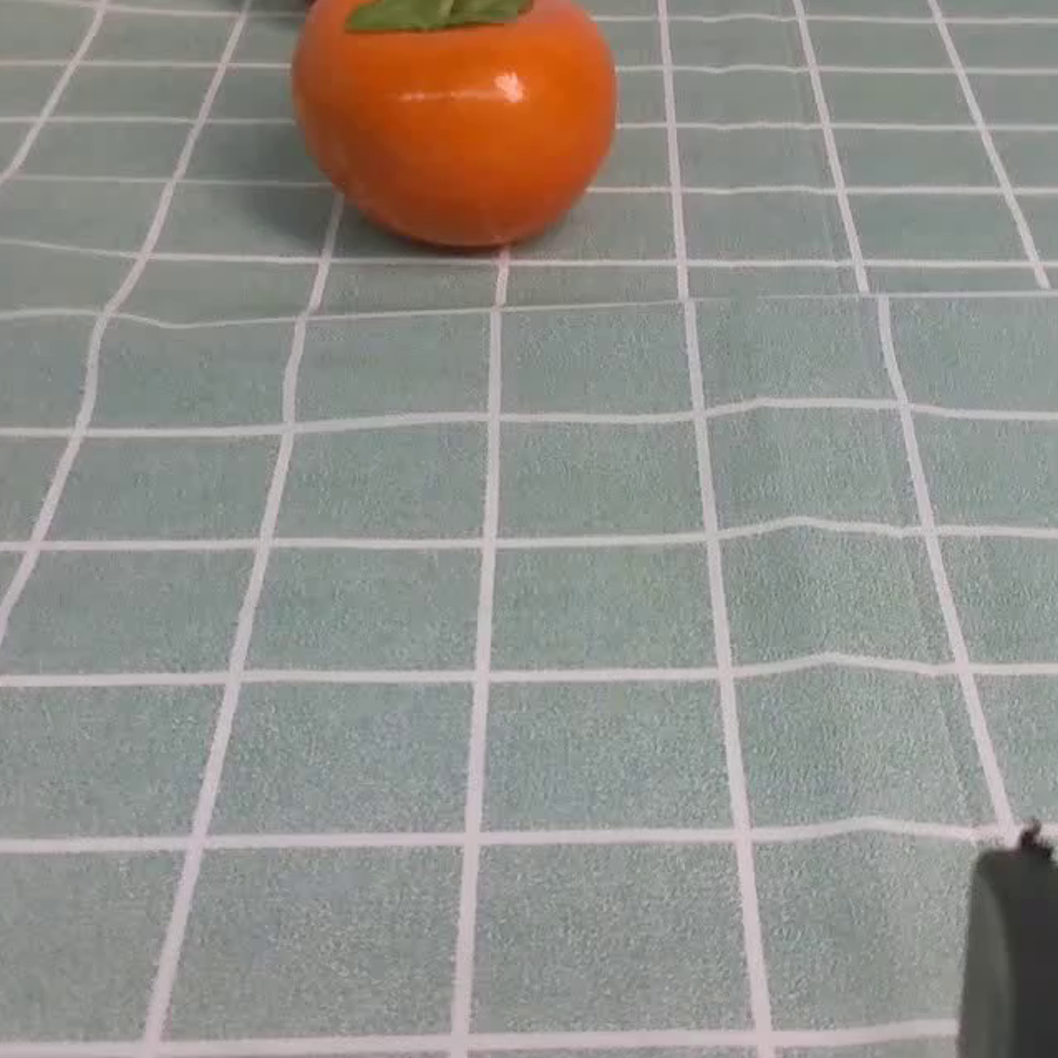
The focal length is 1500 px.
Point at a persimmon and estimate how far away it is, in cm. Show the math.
Pixel: (453, 105)
Opposite edges: (296, 110), (617, 110)
Size in the image = 617 - 296 = 321 px
Physical size ≈ 8.3 cm
Depth = focal length * physical size / size in the image = 1500 * 8.3 / 321 = 38.8 cm
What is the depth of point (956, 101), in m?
0.479
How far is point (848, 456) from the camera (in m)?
0.341
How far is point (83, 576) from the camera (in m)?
0.317
